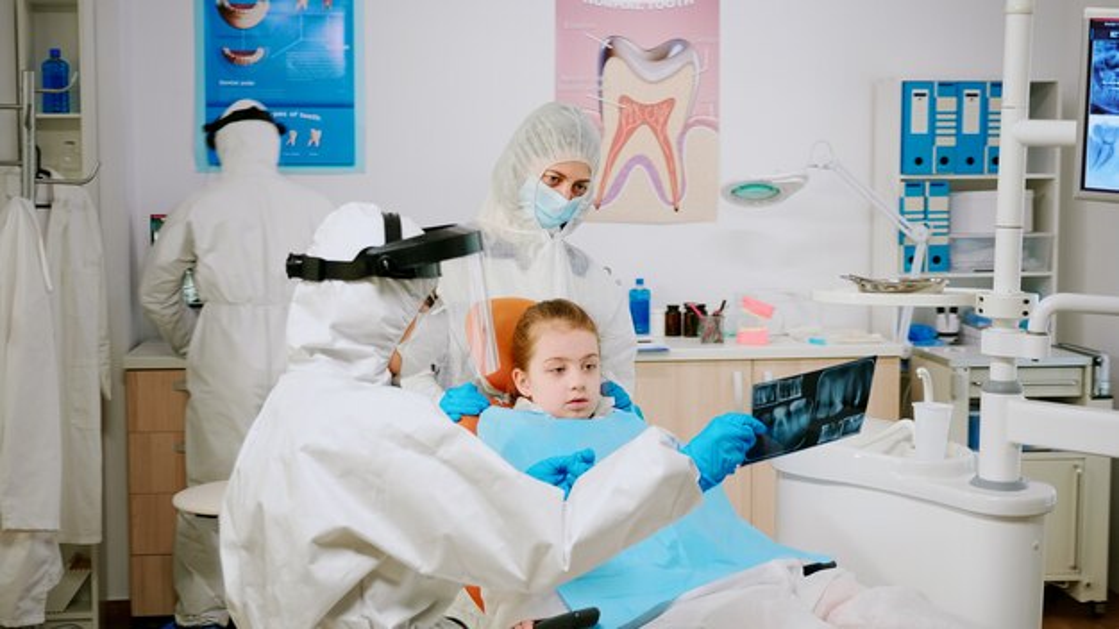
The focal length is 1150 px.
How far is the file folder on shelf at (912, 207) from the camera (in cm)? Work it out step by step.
Endpoints: (921, 180), (924, 227)
Actual span ≈ 17.5 cm
Apparent span = √((924 - 921)² + (227 - 180)²) = 47 px
Distance = focal length × actual span / apparent span = 1150 × 17.5 / 47 = 428.2 cm
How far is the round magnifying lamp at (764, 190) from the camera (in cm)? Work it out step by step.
Endpoints: (721, 192), (806, 183)
Actual span ≈ 29.8 cm
Apparent span = √((806 - 721)² + (192 - 183)²) = 85 px
Distance = focal length × actual span / apparent span = 1150 × 29.8 / 85 = 403.2 cm
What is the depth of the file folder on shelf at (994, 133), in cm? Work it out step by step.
Endpoints: (995, 81), (992, 174)
Actual span ≈ 34.7 cm
Apparent span = √((995 - 992)² + (174 - 81)²) = 93 px
Distance = focal length × actual span / apparent span = 1150 × 34.7 / 93 = 429.1 cm
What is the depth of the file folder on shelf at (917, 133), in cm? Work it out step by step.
Endpoints: (918, 80), (917, 174)
Actual span ≈ 35.1 cm
Apparent span = √((918 - 917)² + (174 - 80)²) = 94 px
Distance = focal length × actual span / apparent span = 1150 × 35.1 / 94 = 429.4 cm
